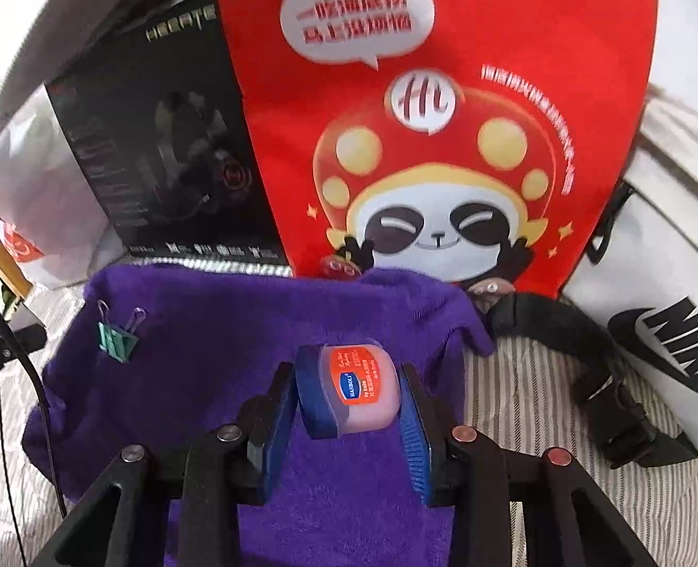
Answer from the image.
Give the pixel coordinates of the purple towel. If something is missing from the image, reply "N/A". (208, 379)
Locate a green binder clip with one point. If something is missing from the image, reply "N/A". (116, 334)
